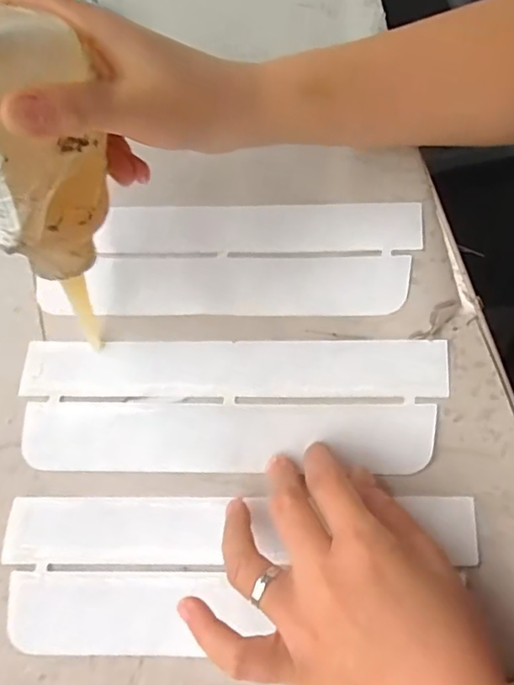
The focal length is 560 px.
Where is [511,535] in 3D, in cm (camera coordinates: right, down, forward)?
(12.4, 9.2, 25.9)

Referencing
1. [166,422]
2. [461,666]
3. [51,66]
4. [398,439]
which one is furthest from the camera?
[166,422]

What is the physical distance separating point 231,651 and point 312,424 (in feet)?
0.357

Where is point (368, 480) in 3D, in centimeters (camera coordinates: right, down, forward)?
(5.6, 6.5, 26.7)

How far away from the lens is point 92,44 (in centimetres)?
24.9

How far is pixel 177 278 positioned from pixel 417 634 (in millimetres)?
219

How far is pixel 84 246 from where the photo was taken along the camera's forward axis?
28.6 cm

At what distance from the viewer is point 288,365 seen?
1.012ft

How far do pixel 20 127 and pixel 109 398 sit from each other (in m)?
0.148

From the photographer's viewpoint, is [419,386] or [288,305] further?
[288,305]

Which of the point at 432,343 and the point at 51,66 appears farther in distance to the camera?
the point at 432,343

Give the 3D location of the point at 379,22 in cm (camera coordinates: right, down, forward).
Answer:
(8.6, -21.8, 35.7)

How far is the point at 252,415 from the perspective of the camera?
30.6cm

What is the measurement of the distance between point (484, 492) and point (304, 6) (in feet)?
1.105

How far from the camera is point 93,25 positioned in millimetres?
252

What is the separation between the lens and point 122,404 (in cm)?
32.0

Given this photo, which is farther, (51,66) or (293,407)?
(293,407)

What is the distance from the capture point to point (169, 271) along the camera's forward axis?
338 millimetres

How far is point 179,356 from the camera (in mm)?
321

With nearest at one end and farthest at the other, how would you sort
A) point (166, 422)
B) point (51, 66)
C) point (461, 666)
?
1. point (461, 666)
2. point (51, 66)
3. point (166, 422)

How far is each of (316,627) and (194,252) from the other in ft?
0.678

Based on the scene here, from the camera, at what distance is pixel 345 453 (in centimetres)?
29.0

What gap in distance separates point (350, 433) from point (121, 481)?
120 millimetres
